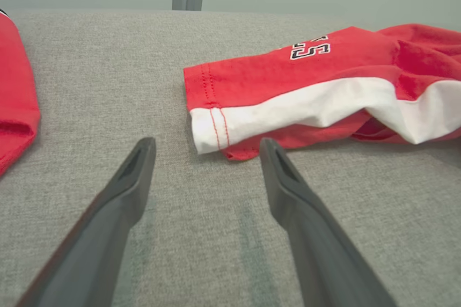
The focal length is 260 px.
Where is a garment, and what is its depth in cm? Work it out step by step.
Location: (412, 83)
Edge pixels: (363, 140), (364, 30)
Size in the image = sqrt((364 - 363)^2 + (140 - 30)^2) = 110 px
True size ≈ 7.5 cm
Distance = focal length * true size / size in the image = 260 * 7.5 / 110 = 17.7 cm
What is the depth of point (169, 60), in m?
0.212
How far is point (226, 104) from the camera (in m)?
0.142
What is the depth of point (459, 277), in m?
0.118
